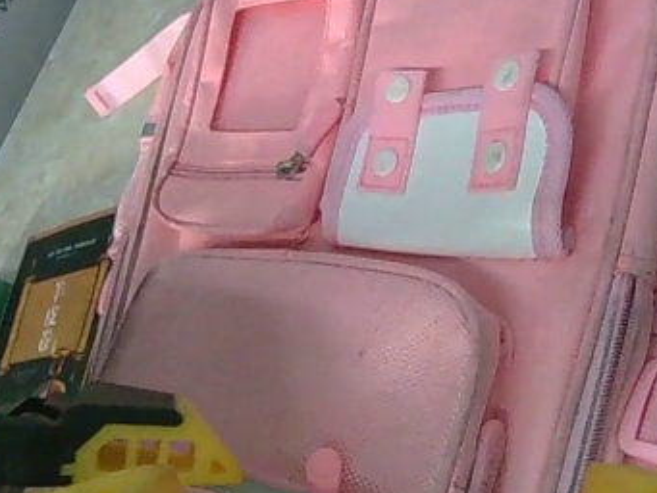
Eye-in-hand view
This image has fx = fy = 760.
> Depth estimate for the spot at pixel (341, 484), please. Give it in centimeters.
27.1 centimeters
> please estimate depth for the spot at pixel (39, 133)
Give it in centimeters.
69.8 centimeters
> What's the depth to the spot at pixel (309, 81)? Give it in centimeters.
37.2 centimeters
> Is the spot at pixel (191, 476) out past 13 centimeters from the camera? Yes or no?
Yes
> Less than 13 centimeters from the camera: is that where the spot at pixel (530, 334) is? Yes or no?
No
